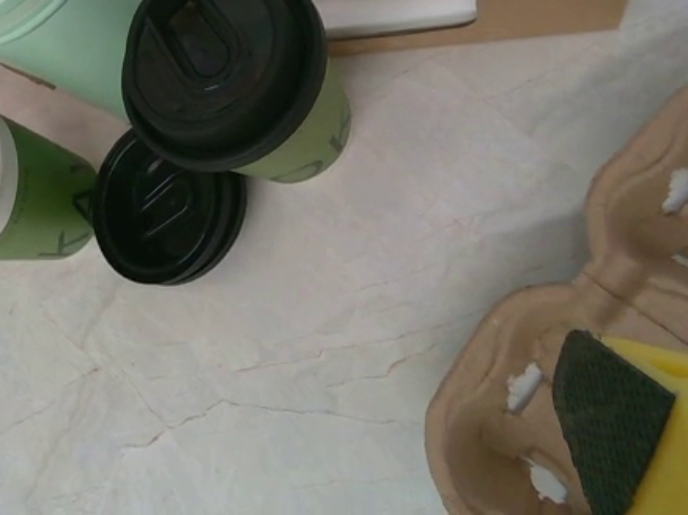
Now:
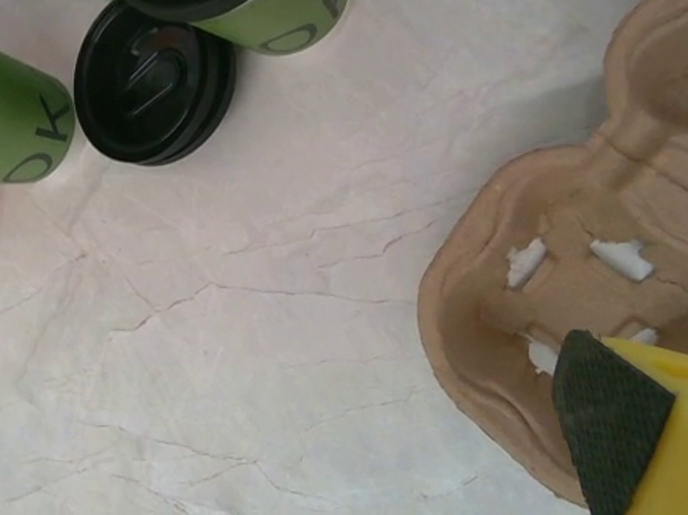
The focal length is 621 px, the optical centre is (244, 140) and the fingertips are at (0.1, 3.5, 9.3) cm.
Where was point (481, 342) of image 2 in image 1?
[486, 470]
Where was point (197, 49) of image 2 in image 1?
[212, 178]
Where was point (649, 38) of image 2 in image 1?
[623, 187]
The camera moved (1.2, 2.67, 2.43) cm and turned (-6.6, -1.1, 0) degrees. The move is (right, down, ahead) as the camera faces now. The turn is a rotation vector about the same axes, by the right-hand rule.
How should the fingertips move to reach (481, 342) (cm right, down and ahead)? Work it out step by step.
In image 1: (486, 470)
Lens distortion: small
Corrected for the turn = (486, 470) rotated by (6.6, 1.1, 0) degrees = (487, 385)
Shift in y = 385 - 342 = 43 px
Pixels from centre = 385 - 140 = 245 px
Depth = (focal length * move down - pixels from centre * move ahead) / shift = (621 * 2.67 - 245 * 2.43) / 43 = (1658.07 - 595.35) / 43 = 1062.72 / 43 = 24.7 cm
Right of the camera = (x - centre x) * depth / focal length = (481 - 244) * 24.7 / 621 = 9.4 cm
Down from the camera = (y - centre y) * depth / focal length = (342 - 140) * 24.7 / 621 = 8.0 cm
From the fingertips = (right, down, depth) - fingertips = (9.4, 8.0, 24.7) - (0.1, 3.5, 9.3) = (9.3, 4.5, 15.4) cm
Between the fingers? no
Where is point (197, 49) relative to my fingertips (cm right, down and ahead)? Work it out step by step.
In image 1: (212, 178)
Lens distortion: small
Corrected for the turn = (212, 178) rotated by (6.6, 1.1, 0) degrees = (224, 106)
Shift in y = 106 - 49 = 57 px
Pixels from centre = 106 - 140 = -34 px
Depth = (focal length * move down - pixels from centre * move ahead) / shift = (621 * 2.67 - (-34) * 2.43) / 57 = (1658.07 - (-82.62)) / 57 = 1740.69 / 57 = 30.5 cm
Right of the camera = (x - centre x) * depth / focal length = (197 - 244) * 30.5 / 621 = -2.3 cm
Down from the camera = (y - centre y) * depth / focal length = (49 - 140) * 30.5 / 621 = -4.5 cm
From the fingertips = (right, down, depth) - fingertips = (-2.3, -4.5, 30.5) - (0.1, 3.5, 9.3) = (-2.4, -8.0, 21.2) cm
Between the fingers? no
